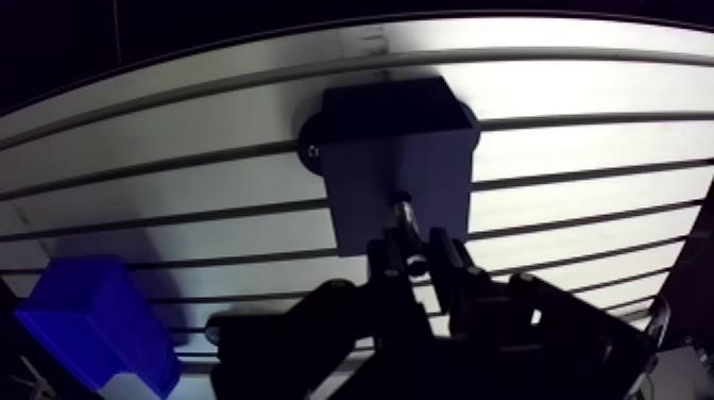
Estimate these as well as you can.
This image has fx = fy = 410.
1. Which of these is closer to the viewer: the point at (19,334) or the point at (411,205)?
The point at (411,205)
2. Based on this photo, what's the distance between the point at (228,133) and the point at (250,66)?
0.050 m
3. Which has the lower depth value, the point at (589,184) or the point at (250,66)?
The point at (250,66)
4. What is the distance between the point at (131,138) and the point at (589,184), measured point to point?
0.351 m
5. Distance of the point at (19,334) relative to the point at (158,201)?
3.464 m
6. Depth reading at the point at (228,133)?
0.259 m
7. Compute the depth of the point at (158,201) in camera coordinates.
0.294 m
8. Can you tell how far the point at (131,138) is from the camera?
0.259 m
